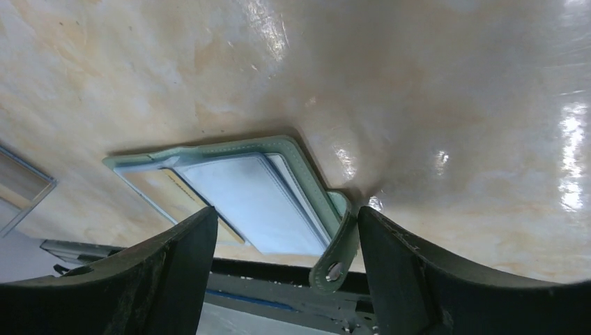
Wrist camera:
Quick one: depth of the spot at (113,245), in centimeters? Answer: 43.8 cm.
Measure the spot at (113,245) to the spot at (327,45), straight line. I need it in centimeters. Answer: 46.4 cm.
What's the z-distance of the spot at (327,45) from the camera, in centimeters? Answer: 9.7 cm.
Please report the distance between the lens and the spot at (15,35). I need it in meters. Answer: 0.148 m.
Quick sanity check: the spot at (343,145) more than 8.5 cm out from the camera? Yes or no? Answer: Yes.
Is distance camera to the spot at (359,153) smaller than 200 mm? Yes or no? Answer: Yes.
